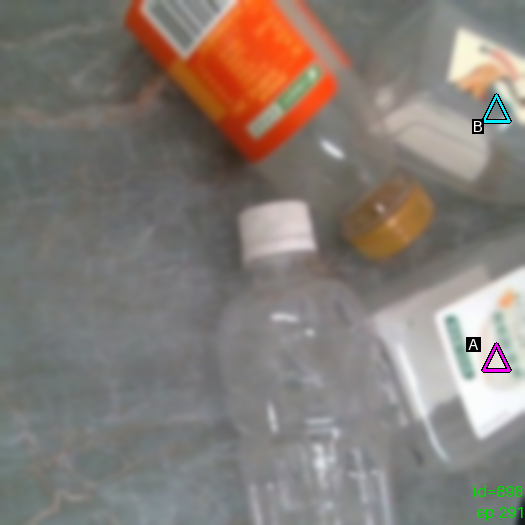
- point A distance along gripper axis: 13.7 cm
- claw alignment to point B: right: 10.6 cm and up: 5.7 cm
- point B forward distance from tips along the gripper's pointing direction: 18.2 cm
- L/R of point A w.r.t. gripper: right
